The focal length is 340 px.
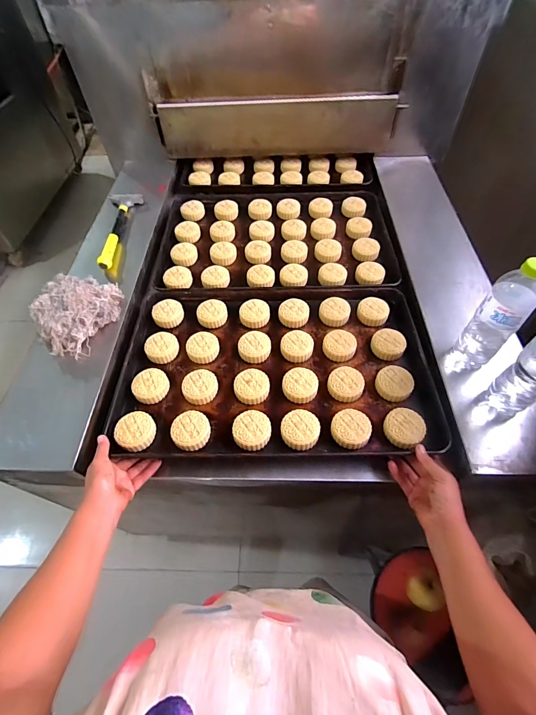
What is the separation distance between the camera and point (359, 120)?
998mm

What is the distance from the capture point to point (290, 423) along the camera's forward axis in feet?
1.966

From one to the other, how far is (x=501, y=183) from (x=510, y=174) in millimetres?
44

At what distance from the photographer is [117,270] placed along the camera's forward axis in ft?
2.801

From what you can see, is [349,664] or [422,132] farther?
[422,132]

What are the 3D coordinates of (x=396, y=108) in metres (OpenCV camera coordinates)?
(0.364, -0.707, 0.970)

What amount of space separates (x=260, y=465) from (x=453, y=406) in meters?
0.362

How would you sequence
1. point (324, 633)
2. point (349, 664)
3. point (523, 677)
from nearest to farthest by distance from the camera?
point (349, 664) < point (324, 633) < point (523, 677)

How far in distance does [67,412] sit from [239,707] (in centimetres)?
57.0

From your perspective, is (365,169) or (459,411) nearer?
(459,411)

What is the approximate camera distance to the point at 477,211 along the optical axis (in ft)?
5.472

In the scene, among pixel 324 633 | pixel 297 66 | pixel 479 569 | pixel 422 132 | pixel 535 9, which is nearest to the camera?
pixel 324 633

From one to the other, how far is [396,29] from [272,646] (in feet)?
4.102

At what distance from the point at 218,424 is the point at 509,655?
1.561 feet

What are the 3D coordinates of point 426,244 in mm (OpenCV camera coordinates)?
(423, -303, 914)

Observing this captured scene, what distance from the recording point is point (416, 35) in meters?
0.861

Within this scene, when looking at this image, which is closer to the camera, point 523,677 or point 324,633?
point 324,633

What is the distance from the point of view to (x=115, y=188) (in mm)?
1066

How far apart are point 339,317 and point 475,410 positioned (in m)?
0.314

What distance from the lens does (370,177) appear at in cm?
104.5

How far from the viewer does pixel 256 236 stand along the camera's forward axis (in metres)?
0.926

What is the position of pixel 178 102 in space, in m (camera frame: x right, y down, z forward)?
(-0.258, -0.738, 0.991)

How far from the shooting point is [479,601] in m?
0.394
